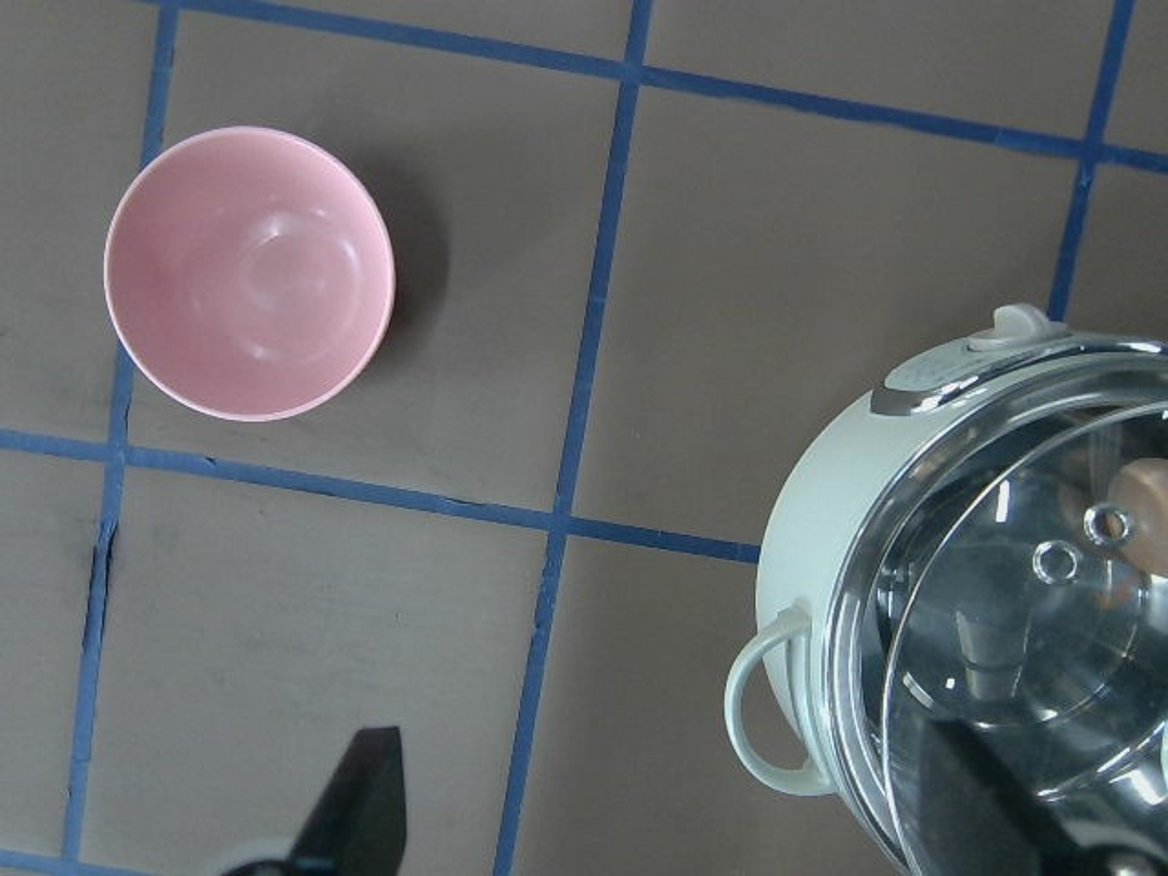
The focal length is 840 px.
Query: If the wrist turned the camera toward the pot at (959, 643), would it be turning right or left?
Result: Right
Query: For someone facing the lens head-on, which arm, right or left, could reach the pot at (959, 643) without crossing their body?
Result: Left
